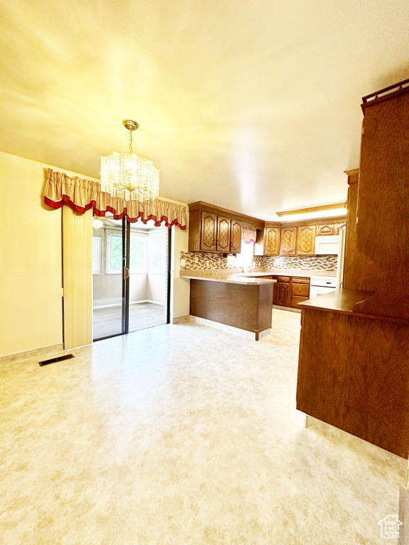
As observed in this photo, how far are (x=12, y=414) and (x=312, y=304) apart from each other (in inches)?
96.7

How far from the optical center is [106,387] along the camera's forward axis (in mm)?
2047

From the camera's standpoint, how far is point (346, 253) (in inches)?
94.8

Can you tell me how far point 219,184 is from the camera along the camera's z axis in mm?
3100

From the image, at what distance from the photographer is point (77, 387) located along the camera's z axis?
2.04 metres

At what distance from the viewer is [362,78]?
48.8 inches

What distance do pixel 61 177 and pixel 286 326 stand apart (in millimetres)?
4332

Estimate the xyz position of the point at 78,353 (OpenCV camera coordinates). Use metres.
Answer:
(-1.66, 1.06, 2.79)

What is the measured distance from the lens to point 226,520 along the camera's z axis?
100 centimetres

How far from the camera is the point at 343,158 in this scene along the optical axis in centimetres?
224

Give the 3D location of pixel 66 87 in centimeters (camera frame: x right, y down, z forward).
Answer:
(-89, -119, 137)

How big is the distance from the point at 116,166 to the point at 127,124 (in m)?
0.34

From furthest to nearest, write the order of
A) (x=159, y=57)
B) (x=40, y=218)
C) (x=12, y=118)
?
(x=40, y=218) → (x=12, y=118) → (x=159, y=57)

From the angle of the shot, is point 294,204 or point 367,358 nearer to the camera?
point 367,358

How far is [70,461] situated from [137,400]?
624 millimetres

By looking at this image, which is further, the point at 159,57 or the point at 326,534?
the point at 159,57

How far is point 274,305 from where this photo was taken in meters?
5.70

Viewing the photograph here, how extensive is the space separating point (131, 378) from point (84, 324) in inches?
49.3

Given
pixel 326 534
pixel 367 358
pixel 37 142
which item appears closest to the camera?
pixel 326 534

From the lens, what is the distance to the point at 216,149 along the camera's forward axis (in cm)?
209

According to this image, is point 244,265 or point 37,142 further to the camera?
point 244,265

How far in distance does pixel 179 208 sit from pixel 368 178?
316 cm

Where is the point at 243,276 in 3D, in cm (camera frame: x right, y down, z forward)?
(92, 9, 497)
